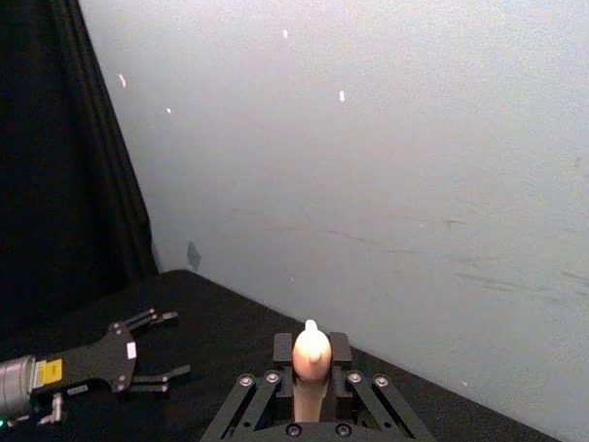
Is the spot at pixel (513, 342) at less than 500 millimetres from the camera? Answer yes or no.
yes
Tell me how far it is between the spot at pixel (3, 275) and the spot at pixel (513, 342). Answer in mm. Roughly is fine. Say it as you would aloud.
nine hundred eighty-six millimetres
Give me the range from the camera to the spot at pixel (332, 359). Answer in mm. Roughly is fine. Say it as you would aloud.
one hundred forty-four millimetres
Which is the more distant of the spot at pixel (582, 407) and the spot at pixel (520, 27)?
the spot at pixel (582, 407)
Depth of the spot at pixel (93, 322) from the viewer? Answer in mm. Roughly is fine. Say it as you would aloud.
seven hundred fifty-three millimetres
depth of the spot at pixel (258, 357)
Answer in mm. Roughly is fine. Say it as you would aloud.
five hundred seventy-four millimetres
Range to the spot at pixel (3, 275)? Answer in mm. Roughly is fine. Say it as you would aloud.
eight hundred forty-five millimetres
